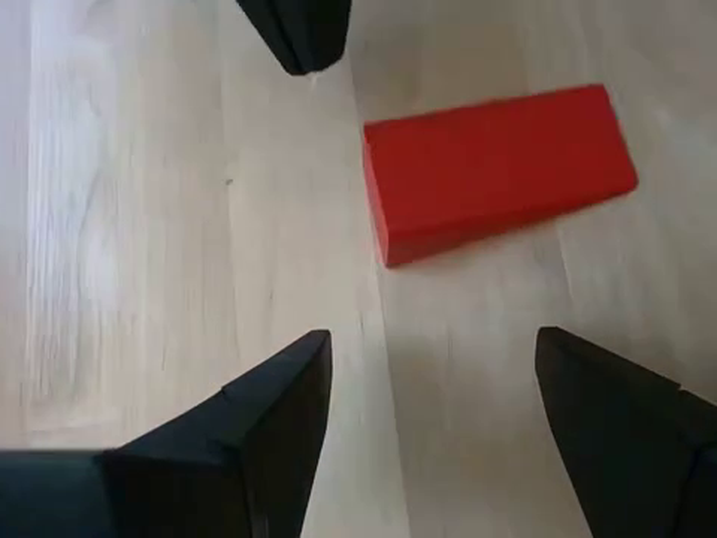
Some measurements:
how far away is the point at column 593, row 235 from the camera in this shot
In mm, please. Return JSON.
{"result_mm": 110}
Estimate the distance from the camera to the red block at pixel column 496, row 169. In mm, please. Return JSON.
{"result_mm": 110}
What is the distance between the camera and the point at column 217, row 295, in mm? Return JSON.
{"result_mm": 153}
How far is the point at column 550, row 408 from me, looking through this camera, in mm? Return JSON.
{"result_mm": 97}
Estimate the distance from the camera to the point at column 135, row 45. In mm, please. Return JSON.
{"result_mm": 187}
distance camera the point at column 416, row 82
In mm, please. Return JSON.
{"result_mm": 136}
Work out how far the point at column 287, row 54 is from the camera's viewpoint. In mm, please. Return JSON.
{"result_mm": 113}
